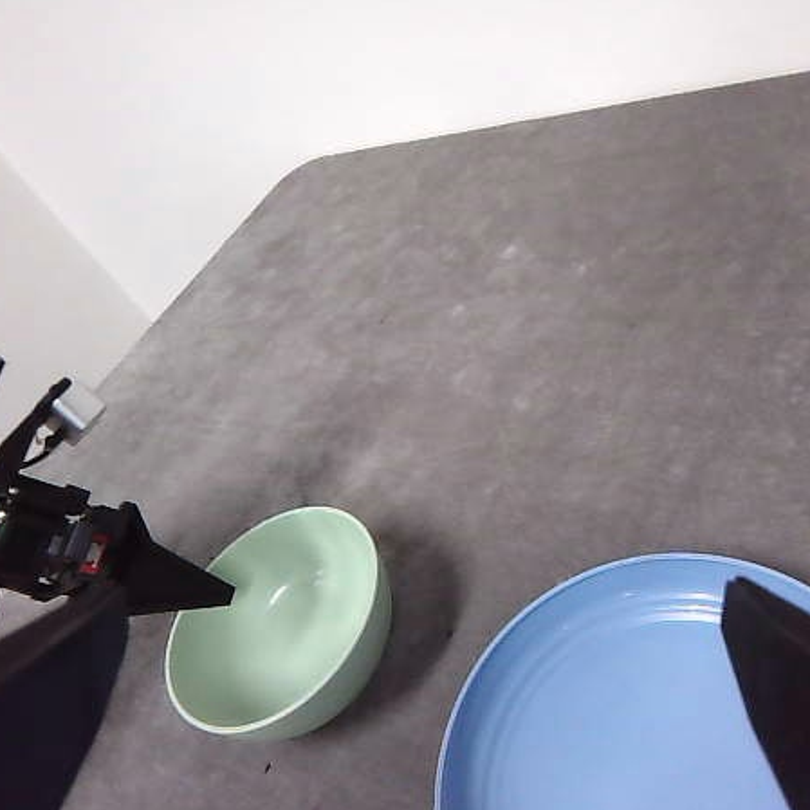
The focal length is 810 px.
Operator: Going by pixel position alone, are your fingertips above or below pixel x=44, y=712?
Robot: above
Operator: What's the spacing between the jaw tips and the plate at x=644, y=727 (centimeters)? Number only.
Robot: 28.7
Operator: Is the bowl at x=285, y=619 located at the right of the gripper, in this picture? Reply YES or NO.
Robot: NO
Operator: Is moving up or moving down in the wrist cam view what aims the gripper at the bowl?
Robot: down
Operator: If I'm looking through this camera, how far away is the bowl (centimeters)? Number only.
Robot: 51.1
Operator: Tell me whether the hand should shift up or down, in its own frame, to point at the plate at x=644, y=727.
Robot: down
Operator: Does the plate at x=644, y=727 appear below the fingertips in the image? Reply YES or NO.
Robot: YES
